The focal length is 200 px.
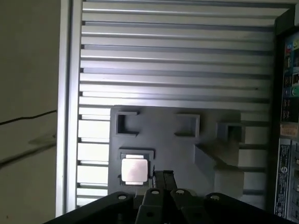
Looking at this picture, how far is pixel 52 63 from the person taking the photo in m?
1.167

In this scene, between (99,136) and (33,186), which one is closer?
(99,136)

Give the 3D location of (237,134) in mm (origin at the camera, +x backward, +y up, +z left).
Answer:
(-313, -35, -135)

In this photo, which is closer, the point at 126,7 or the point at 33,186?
the point at 126,7

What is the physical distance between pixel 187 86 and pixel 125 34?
0.451 feet

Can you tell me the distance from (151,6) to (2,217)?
1482 mm

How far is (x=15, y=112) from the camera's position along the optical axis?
3.841 ft

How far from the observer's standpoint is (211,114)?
0.341 metres

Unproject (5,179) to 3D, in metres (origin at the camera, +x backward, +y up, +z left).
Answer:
(-1.184, -0.403, 0.859)

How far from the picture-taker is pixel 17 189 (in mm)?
1186

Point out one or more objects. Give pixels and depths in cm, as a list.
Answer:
- grey fixture plate [167,145]: 34.0 cm
- computer case [294,119]: 29.5 cm

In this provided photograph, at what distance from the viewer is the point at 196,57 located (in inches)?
13.56

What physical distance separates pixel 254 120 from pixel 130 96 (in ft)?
0.702

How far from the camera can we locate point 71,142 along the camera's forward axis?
1.141 ft

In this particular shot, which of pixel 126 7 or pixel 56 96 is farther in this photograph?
pixel 56 96

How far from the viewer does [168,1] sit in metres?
0.344

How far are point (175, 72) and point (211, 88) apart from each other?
2.66 inches

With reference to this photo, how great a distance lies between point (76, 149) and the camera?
34.8cm
